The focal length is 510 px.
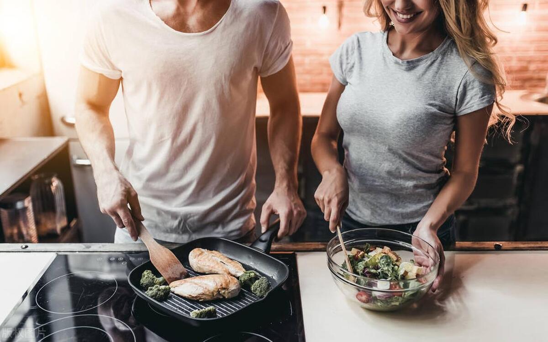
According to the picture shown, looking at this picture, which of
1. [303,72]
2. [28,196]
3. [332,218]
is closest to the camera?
[332,218]

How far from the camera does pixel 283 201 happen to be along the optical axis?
4.42ft

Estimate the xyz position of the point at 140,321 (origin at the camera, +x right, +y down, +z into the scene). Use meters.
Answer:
(-0.27, 0.31, 1.03)

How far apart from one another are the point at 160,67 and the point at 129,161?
33 centimetres

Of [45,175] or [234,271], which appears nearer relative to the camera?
[234,271]

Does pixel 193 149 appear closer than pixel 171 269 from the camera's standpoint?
No

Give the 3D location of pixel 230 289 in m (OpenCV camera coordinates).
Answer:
(-0.09, 0.25, 1.07)

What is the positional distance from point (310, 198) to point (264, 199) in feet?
0.96

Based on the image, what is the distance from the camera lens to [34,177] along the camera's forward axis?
265 cm

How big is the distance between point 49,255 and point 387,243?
0.85m

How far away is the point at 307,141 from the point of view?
119 inches

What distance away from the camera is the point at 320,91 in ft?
11.8

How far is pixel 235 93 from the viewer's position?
142 centimetres

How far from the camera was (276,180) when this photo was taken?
1477 mm

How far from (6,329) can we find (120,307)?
8.5 inches

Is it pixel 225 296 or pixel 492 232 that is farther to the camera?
pixel 492 232

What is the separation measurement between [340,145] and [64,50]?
1.72 m

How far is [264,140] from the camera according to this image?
305 cm

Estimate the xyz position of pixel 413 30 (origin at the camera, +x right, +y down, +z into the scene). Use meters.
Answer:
(0.37, -0.37, 1.33)

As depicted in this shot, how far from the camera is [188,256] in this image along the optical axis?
124 centimetres

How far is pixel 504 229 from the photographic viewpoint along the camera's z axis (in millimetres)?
3332

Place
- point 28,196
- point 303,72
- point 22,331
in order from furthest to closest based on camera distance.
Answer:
1. point 303,72
2. point 28,196
3. point 22,331

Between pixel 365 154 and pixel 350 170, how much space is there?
0.08 metres
